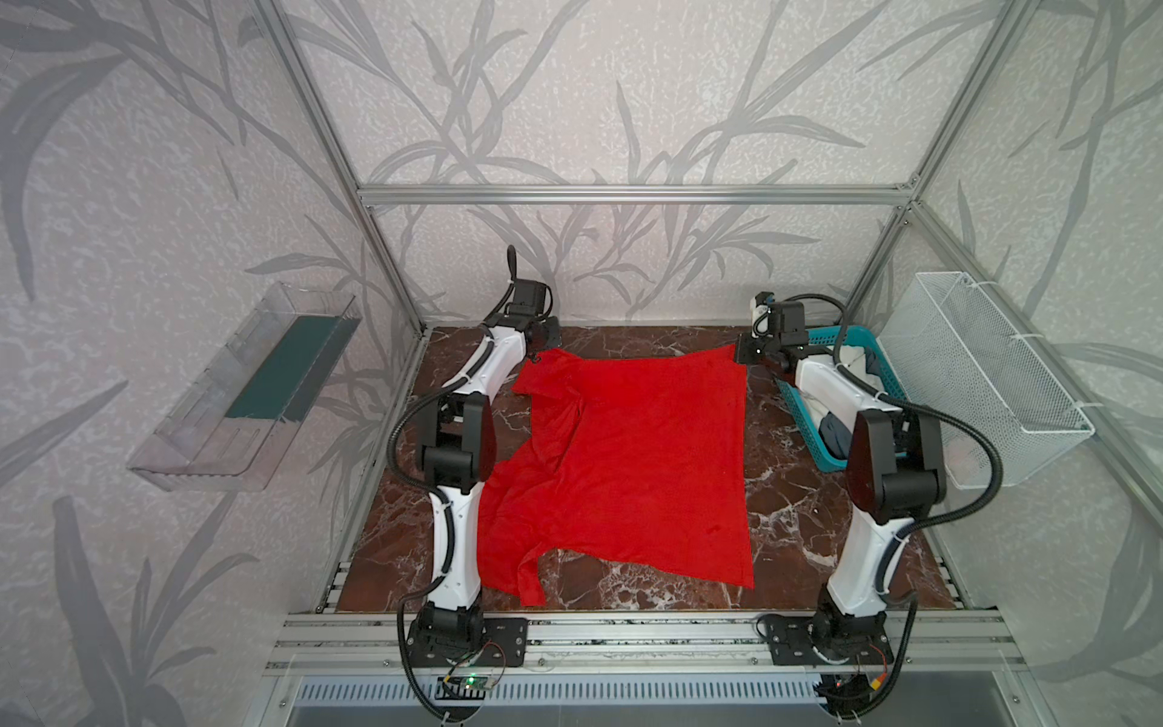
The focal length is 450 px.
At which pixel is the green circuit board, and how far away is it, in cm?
(448, 689), 72.6 cm
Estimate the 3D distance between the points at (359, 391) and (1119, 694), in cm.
138.1
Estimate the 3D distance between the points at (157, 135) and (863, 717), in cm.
128.1
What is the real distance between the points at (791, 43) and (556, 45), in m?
0.41
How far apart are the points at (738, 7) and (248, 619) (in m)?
1.27
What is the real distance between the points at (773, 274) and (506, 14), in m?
0.81
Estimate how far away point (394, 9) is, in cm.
74.1
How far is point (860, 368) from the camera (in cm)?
101.7
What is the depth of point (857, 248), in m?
1.11
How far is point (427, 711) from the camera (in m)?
0.69
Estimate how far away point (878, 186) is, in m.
0.96
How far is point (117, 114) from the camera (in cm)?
52.0
